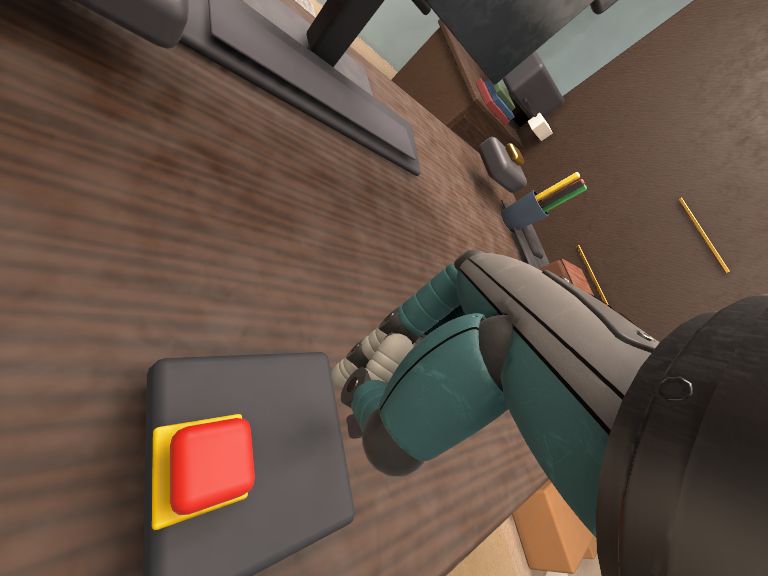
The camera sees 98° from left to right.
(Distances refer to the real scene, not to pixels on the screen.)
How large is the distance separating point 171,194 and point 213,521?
26.6 centimetres

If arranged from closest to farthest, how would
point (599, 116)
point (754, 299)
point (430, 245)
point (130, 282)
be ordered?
point (754, 299) < point (130, 282) < point (430, 245) < point (599, 116)

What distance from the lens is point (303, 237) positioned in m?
0.404

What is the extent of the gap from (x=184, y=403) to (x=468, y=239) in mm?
678

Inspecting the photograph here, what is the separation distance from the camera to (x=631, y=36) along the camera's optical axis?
8.318 ft

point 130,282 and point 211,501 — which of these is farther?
point 130,282

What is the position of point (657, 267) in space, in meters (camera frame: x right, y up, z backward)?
(1.338, 0.100, -1.641)

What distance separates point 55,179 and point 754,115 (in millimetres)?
2328

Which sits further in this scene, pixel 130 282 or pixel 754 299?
pixel 130 282

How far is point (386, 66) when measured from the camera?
2921mm

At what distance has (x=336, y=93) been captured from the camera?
1.798 ft

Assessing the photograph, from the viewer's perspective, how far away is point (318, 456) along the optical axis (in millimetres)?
263

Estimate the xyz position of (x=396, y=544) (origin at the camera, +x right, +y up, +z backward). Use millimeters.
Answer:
(12, -248, -324)

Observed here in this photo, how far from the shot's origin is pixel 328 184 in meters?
0.483

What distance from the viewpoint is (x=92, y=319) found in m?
0.230

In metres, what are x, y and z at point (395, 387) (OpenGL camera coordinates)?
(0.003, -0.025, -0.085)

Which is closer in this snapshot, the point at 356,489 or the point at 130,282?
the point at 130,282

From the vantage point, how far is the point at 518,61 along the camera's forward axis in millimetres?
620

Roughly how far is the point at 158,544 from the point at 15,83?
34.1 centimetres

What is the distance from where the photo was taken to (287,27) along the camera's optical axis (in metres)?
0.559

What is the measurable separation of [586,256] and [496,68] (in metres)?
1.552

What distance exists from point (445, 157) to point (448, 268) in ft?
2.834

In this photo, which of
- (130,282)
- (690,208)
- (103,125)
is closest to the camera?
(130,282)
